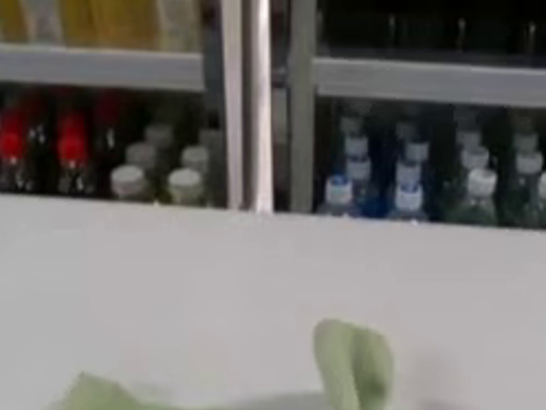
**closer to camera: the point at x=221, y=80 or the point at x=450, y=373?**
the point at x=450, y=373

**Work out whether the point at x=296, y=342 or the point at x=395, y=184 is the more distant one.**
the point at x=395, y=184

**Which is more close to camera, the point at x=412, y=373 or the point at x=260, y=137?**
the point at x=412, y=373

**Now find how far the point at x=40, y=199 is from the point at x=395, y=184.**
62.1 centimeters

**For this image, determine the depth of the point at x=40, y=199.**
35.8 centimeters

